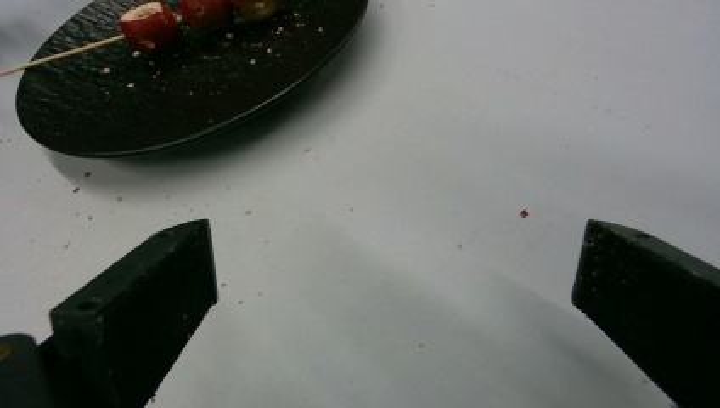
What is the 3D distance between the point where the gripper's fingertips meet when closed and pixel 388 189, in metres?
0.040

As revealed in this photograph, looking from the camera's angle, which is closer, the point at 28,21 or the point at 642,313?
the point at 642,313

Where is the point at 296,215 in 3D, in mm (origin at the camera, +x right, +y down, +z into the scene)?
(-26, 5, 152)

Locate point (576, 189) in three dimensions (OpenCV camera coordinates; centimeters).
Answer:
(8.0, -0.5, 13.5)

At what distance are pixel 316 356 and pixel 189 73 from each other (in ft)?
0.571

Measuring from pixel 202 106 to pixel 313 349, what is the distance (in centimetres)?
12.9

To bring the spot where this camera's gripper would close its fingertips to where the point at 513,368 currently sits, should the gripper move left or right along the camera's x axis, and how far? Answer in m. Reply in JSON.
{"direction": "right", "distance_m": 0.036}

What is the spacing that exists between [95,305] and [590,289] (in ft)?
0.313

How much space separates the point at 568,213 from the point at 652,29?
11.8cm

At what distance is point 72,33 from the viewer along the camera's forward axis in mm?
241

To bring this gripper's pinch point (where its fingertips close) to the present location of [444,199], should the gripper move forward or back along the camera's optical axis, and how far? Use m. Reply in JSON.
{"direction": "forward", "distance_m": 0.031}

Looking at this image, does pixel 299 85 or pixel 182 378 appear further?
pixel 299 85

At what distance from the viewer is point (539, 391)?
0.333 feet

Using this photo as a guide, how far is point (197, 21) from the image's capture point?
22.5cm

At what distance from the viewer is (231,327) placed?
0.422ft

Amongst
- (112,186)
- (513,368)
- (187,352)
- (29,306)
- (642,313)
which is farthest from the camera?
(112,186)

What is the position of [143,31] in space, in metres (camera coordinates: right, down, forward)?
(-0.125, -0.100, 0.212)

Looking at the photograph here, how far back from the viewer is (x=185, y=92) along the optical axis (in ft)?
0.646

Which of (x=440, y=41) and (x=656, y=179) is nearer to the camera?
(x=656, y=179)

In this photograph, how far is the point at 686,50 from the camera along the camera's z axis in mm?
164

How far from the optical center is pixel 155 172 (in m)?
0.182

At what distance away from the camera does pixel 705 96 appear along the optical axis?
148 millimetres

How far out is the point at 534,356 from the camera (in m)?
0.107

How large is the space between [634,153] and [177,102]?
20.8 centimetres

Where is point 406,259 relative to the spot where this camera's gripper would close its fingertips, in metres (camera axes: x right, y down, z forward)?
(0.008, 0.013, 0.019)

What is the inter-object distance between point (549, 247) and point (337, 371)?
0.081m

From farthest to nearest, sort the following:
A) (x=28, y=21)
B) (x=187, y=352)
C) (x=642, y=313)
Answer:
(x=28, y=21)
(x=187, y=352)
(x=642, y=313)
